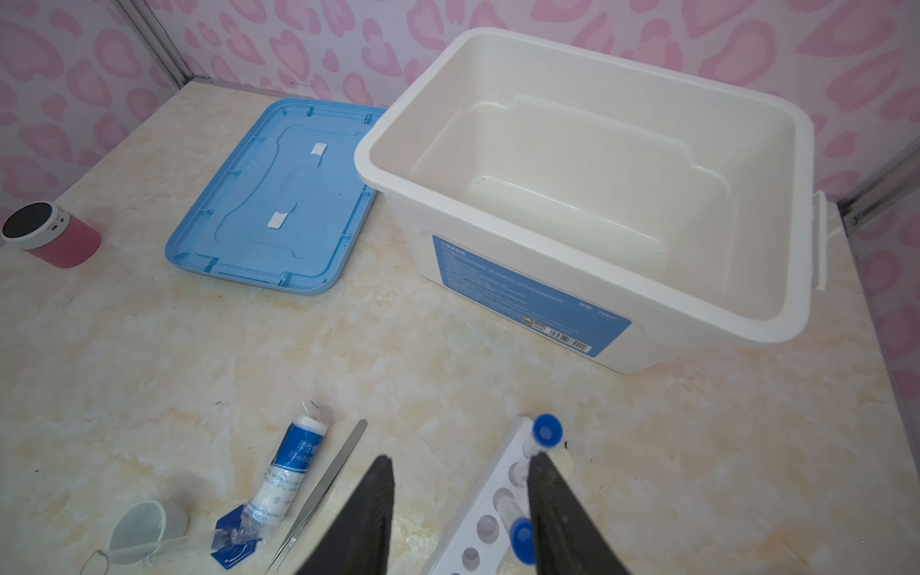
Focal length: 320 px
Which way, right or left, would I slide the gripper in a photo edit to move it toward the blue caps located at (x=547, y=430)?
Right.
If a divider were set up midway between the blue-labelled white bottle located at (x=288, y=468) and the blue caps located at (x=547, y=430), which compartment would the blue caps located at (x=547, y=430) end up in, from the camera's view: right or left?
Right.
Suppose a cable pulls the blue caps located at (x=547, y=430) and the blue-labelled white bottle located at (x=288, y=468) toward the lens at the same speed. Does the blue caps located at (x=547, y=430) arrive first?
Yes.
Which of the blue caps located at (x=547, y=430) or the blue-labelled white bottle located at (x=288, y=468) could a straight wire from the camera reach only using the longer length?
The blue-labelled white bottle.
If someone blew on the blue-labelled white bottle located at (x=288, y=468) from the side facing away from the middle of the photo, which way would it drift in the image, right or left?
Right.
